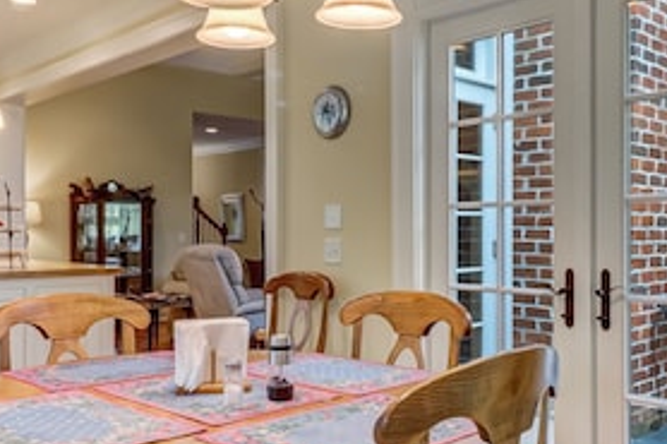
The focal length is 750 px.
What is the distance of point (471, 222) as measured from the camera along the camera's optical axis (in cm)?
307

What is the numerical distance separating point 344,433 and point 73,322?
47.5 inches

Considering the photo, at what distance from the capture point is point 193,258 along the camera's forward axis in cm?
610

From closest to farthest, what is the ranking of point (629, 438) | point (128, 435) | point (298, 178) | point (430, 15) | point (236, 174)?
point (128, 435)
point (629, 438)
point (430, 15)
point (298, 178)
point (236, 174)

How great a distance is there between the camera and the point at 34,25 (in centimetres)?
584

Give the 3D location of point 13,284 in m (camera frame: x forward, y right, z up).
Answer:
(4.15, -1.73, -0.34)

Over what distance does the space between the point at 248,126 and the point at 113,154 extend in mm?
2835

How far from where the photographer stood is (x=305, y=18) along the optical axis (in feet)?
12.2

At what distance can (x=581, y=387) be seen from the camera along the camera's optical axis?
2665 millimetres

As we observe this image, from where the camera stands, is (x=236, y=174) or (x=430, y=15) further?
(x=236, y=174)

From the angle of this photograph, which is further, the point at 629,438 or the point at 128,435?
the point at 629,438

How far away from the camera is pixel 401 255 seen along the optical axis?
3182 mm

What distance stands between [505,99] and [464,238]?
1.92ft

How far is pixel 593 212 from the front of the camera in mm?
2603

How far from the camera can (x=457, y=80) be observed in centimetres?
311

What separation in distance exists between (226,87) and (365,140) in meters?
5.69

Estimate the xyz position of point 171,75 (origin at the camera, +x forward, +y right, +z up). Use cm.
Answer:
(828, -175, 159)

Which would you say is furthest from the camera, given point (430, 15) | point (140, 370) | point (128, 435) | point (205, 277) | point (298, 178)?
point (205, 277)

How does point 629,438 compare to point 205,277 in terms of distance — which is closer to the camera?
point 629,438

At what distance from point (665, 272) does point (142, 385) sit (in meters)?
1.70

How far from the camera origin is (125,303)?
2.49 meters

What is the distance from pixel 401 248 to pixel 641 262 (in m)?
1.00

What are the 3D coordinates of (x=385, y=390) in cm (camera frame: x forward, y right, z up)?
(193, 14, -43)
